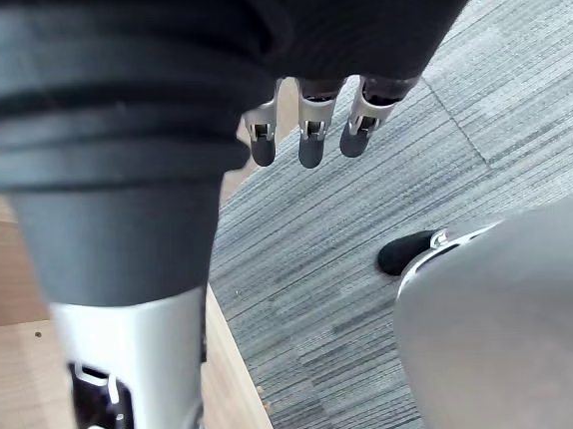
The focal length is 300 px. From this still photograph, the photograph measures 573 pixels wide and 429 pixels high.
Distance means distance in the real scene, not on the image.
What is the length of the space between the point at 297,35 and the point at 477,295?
0.517 ft

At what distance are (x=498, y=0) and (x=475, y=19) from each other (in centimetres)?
5.1

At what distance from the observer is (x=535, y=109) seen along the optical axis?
1.783 ft

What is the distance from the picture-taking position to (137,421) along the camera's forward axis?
53 mm

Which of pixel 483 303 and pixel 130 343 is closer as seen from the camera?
pixel 130 343

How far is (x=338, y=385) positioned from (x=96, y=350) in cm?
60.3

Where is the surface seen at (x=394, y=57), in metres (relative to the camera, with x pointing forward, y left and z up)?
(0.082, -0.028, 0.040)

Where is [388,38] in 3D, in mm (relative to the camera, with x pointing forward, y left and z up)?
(73, -23, 40)

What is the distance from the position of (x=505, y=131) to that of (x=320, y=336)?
1.614ft

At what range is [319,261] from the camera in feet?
1.999

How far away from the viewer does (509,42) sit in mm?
574

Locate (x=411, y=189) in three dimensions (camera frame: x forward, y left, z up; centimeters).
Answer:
(58.0, -23.1, 4.6)

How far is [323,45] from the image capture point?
0.231 ft

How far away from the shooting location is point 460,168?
1.843 ft

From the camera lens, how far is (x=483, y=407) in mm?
129

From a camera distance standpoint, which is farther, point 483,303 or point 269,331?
point 269,331

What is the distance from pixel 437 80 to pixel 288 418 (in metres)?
0.712

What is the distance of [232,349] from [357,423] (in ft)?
0.900

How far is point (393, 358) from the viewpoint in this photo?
53.7 cm

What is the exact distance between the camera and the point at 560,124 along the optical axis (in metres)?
0.529

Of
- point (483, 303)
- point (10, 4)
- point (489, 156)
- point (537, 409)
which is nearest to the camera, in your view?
point (10, 4)

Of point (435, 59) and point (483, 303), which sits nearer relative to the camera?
point (483, 303)

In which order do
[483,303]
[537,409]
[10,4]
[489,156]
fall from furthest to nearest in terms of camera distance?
1. [489,156]
2. [483,303]
3. [537,409]
4. [10,4]
